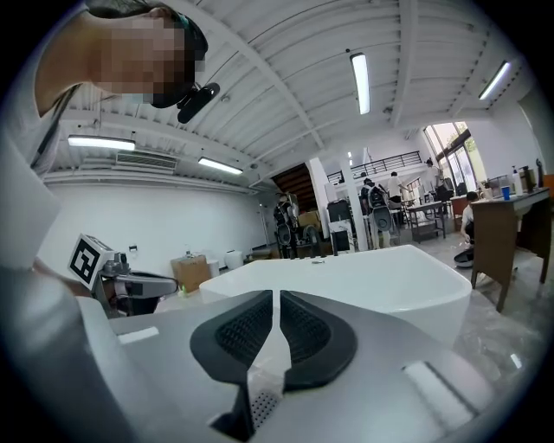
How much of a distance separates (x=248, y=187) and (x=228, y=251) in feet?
7.319

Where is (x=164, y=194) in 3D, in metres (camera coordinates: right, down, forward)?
(-2.781, -0.718, 2.579)

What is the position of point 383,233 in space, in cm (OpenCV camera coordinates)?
(198.4, 18.2, 207.6)

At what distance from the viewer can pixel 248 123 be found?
2.008 meters

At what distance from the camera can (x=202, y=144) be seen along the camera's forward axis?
78.81 inches

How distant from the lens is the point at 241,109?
5.465 feet

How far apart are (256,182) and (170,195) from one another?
2.494 meters

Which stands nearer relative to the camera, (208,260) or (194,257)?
(194,257)

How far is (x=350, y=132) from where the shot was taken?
2571mm

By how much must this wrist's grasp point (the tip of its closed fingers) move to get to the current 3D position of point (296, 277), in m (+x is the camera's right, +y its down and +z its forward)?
(0.122, 0.276, 0.655)

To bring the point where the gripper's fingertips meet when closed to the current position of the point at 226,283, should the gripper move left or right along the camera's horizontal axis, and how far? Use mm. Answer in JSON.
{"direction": "left", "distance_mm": 352}

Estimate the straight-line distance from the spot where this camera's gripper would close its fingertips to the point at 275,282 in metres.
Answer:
0.700

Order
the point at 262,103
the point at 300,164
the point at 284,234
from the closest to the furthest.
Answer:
1. the point at 262,103
2. the point at 284,234
3. the point at 300,164

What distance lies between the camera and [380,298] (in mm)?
349

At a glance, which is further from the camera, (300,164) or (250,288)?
(300,164)

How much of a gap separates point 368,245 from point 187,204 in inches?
178.66

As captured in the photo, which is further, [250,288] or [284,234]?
[284,234]

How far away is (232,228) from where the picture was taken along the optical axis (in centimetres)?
415.1

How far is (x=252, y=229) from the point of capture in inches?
192.47

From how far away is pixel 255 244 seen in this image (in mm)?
4886

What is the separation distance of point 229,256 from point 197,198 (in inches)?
74.54

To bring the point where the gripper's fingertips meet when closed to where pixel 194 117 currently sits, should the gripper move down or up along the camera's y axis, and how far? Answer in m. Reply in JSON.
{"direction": "up", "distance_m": 1.730}

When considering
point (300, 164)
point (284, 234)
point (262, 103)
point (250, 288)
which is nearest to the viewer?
point (250, 288)

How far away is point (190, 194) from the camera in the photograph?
316.2 centimetres

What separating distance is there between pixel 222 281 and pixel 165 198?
3.077 metres

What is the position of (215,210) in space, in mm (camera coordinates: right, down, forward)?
(-1899, -390, 3750)

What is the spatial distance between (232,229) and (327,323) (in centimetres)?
435.2
